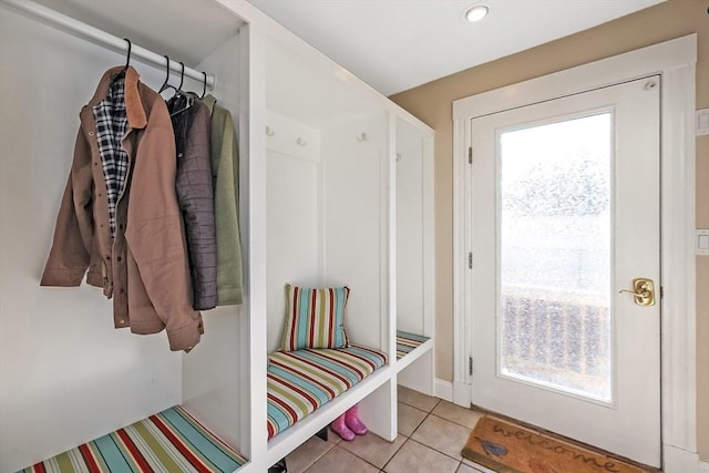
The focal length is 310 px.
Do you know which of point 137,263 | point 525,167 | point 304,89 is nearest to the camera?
point 137,263

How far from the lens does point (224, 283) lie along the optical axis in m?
1.02

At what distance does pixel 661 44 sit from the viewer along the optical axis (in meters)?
1.57

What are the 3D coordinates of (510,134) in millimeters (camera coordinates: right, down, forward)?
(1026, -672, 2041)

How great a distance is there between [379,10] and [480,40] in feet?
2.25

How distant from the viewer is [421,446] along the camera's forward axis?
69.3 inches

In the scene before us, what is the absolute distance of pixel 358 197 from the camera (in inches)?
79.0

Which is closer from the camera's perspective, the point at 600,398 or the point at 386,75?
the point at 600,398

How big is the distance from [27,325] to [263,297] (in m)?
0.84

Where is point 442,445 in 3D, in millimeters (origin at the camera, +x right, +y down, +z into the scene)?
(502, 1194, 1765)

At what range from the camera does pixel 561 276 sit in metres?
1.86

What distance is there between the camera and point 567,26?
174cm

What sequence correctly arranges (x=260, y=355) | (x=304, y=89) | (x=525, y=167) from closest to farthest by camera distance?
1. (x=260, y=355)
2. (x=304, y=89)
3. (x=525, y=167)

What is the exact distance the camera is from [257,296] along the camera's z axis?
3.55 feet

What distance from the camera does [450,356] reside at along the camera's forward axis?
2.28 metres

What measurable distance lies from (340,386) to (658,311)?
5.48 ft

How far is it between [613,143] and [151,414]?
2.69 metres

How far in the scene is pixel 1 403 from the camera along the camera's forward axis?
104cm

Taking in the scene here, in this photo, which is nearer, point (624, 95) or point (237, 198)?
point (237, 198)

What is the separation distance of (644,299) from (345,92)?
1910 millimetres

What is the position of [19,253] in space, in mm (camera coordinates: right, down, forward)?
(-1176, 58, 1086)

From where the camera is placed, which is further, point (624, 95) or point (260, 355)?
point (624, 95)

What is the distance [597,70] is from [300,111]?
1.72 m
